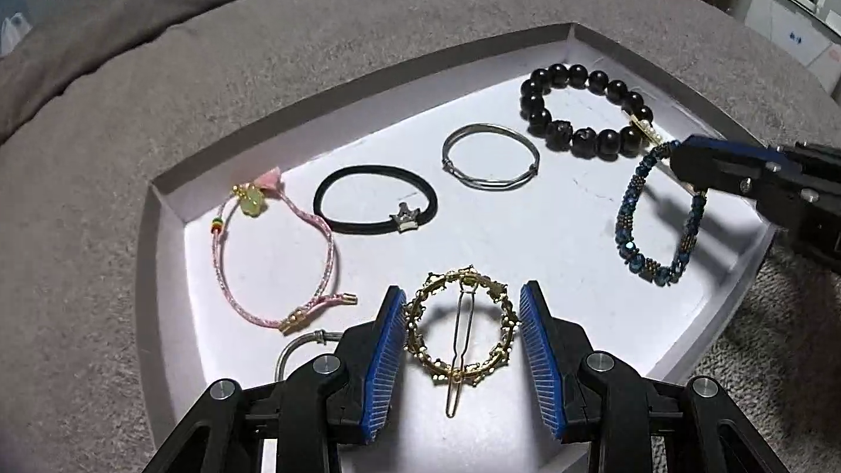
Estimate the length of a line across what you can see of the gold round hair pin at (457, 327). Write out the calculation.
Actual span ≈ 4.1 cm
Edges: (422, 363), (503, 284)
Span in the image = √((503 - 422)² + (363 - 284)²) = 113 px
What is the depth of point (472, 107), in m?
0.214
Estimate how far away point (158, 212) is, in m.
0.133
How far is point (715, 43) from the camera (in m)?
0.324
